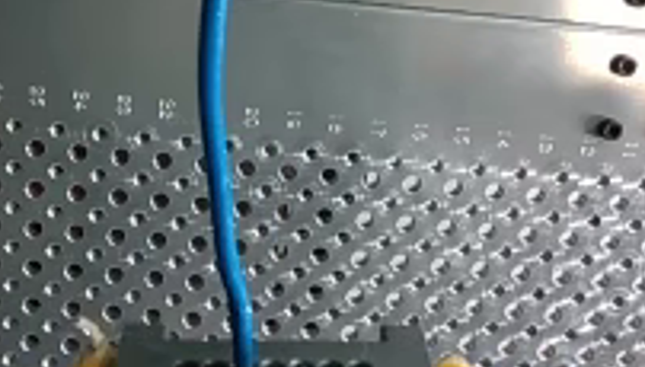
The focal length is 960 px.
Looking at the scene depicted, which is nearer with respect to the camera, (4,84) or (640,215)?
(4,84)

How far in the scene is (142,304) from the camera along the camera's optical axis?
470 millimetres

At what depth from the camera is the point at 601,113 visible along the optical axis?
462 millimetres

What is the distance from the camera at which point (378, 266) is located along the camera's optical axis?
0.47m

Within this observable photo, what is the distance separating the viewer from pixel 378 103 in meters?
0.45

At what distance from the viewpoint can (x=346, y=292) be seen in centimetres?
47.5

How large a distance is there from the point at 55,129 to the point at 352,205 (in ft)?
0.48

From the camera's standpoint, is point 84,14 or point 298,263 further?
point 298,263

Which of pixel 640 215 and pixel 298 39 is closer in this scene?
pixel 298 39

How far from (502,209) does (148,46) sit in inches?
7.28

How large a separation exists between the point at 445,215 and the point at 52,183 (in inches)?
7.45

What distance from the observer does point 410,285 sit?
47.7 centimetres

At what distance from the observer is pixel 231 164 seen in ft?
1.49

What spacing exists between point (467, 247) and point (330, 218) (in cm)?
6.9

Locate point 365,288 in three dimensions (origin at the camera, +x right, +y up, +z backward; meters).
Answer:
(0.021, -0.052, -0.476)

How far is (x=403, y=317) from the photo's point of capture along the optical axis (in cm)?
48.2

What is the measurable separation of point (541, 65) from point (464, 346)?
144mm

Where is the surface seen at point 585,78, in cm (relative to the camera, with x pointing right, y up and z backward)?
(12.1, 4.8, -45.7)

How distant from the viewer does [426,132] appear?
0.46m

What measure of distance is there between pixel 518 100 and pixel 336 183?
9.2 centimetres

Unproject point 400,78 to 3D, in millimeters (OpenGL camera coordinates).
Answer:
(36, 48, -451)
